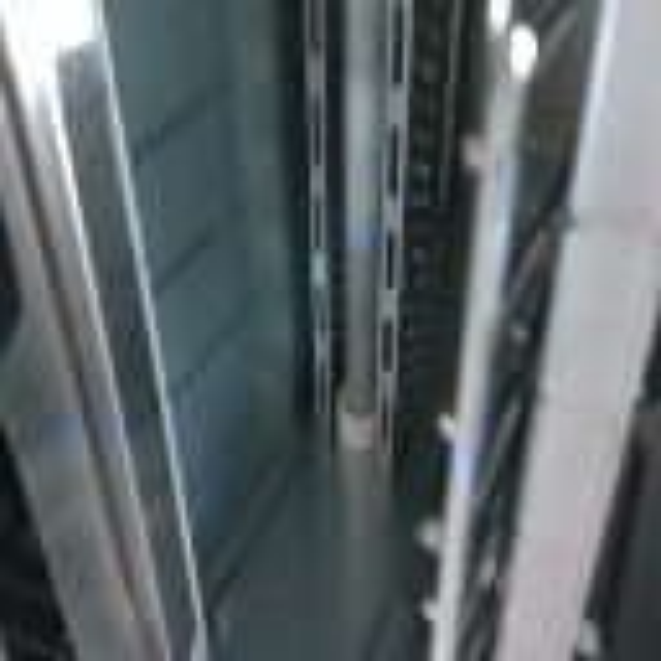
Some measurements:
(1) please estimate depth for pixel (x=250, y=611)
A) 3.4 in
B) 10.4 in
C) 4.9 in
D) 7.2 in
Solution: D
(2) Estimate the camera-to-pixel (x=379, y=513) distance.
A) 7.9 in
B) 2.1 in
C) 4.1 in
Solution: A
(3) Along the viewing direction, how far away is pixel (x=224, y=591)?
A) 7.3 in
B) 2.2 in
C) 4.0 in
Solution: A
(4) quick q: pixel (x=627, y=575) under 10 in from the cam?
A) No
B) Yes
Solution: B
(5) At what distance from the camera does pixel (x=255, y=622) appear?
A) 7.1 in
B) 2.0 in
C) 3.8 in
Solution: A
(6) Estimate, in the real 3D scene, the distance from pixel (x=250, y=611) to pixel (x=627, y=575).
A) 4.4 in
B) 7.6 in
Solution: A
